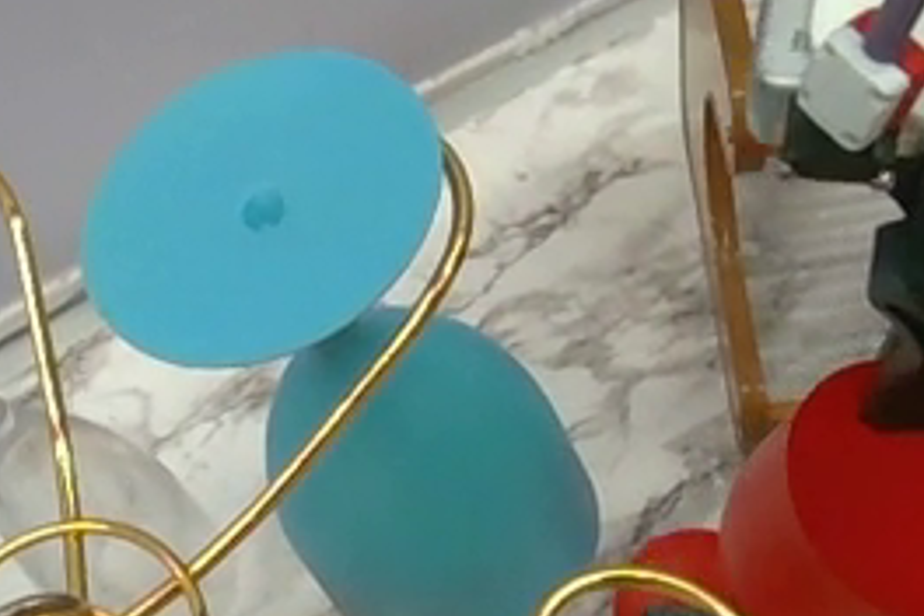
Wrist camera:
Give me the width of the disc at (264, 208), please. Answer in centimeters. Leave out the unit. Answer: 7.3
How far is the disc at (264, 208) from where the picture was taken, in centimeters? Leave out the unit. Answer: 27.0
